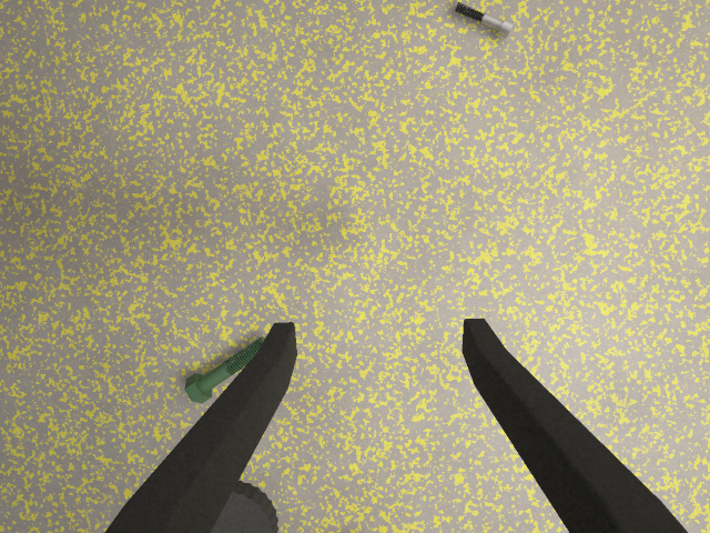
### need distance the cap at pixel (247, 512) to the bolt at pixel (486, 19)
32.4 centimeters

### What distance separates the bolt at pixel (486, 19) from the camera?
25.9 centimeters

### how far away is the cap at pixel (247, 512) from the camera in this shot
27.1 centimeters

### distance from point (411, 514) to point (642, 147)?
26.2 centimeters

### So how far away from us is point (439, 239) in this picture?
27.2 centimeters

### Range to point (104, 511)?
29.1 centimeters

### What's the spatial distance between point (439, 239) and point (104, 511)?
27.7 centimeters

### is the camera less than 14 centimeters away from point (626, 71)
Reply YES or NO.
NO

